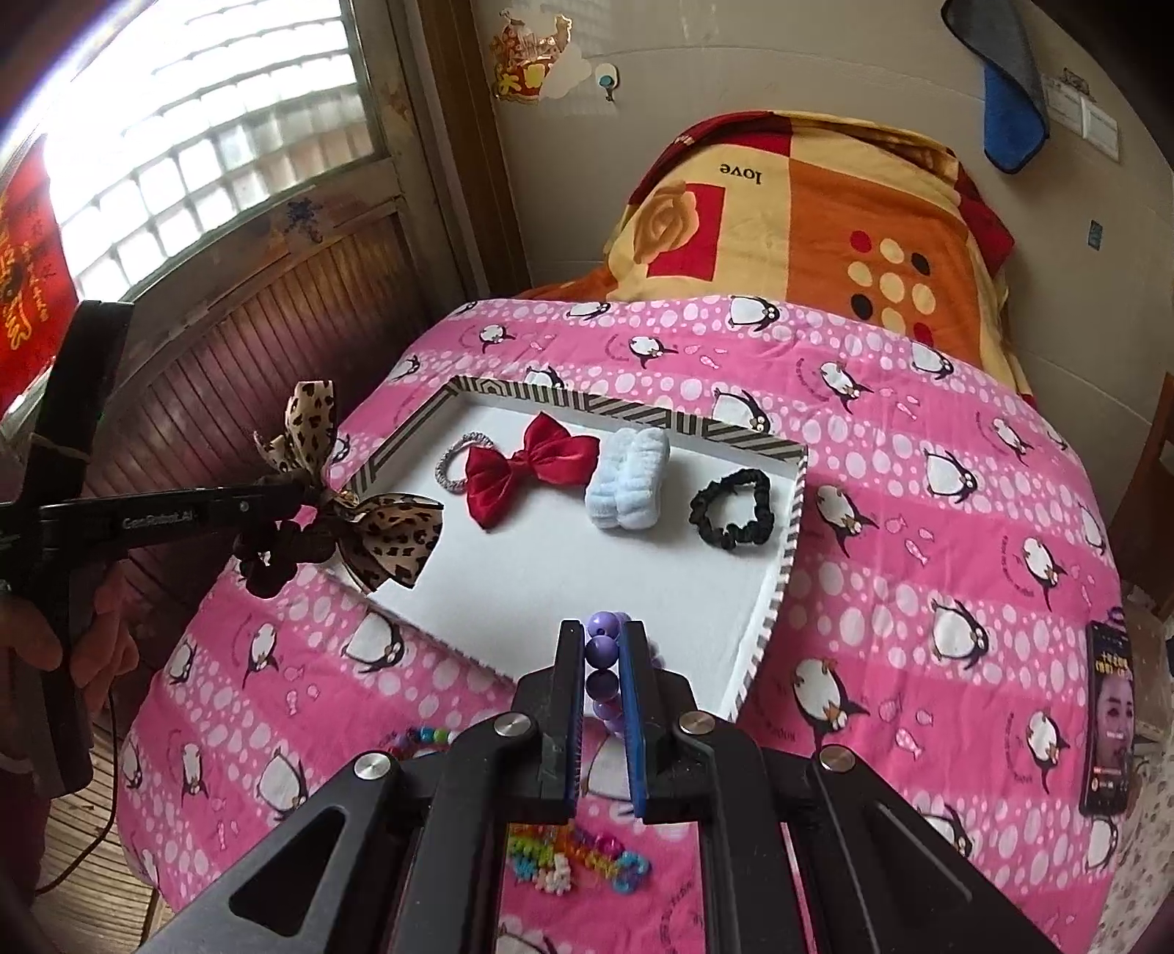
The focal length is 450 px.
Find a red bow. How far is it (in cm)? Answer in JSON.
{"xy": [560, 459], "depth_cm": 33.7}
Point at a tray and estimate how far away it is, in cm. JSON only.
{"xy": [495, 594], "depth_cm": 29.6}
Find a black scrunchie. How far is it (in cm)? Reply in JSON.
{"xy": [756, 531], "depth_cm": 28.3}
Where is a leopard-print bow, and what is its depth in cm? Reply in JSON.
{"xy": [385, 534], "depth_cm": 22.6}
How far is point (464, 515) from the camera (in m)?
0.343
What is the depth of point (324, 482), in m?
0.225
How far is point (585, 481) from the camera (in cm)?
32.8
